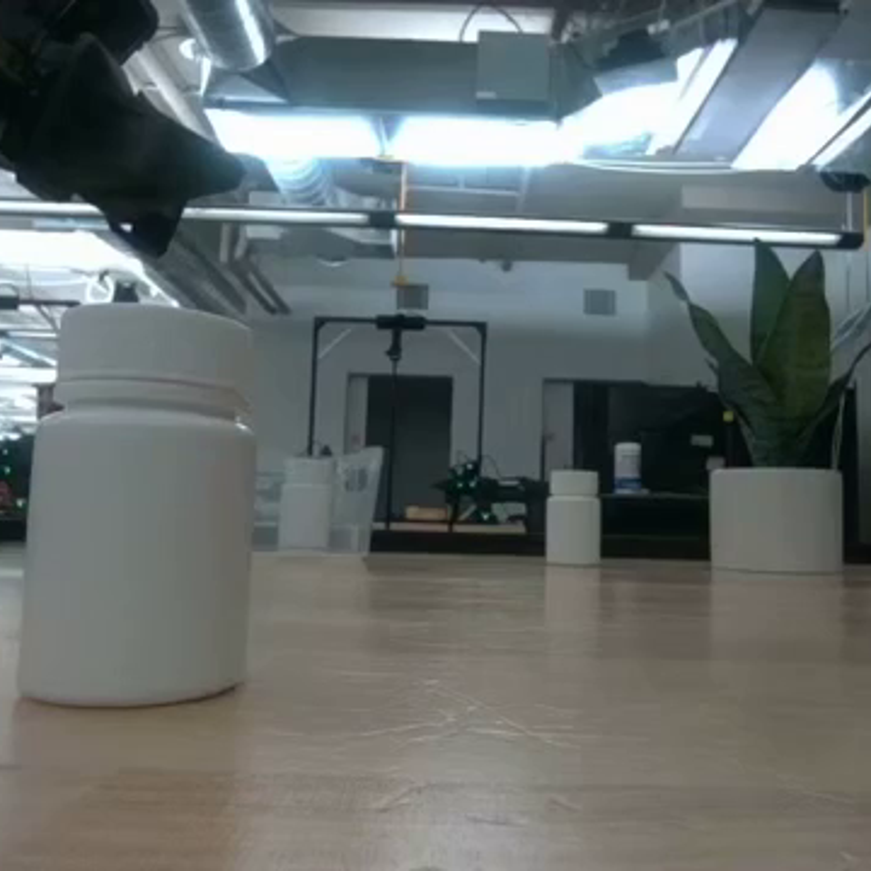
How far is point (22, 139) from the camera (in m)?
0.357
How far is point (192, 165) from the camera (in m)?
0.344
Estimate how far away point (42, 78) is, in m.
0.326
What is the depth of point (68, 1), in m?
0.352
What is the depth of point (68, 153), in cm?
33.5
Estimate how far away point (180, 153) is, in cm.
34.4
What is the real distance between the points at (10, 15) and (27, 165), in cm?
6.2
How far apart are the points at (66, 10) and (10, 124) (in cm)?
6.4
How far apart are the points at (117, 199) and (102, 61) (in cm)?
5.8
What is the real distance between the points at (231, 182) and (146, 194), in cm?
4.2
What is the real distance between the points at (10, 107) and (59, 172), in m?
0.030
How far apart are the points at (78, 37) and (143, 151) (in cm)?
4.9
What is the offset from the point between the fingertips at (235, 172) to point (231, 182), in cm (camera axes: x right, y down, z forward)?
-0.2, 0.4, 0.1
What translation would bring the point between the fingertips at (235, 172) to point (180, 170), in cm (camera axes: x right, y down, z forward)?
-2.2, 0.2, -0.8
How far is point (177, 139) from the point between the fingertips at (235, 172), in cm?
2.7
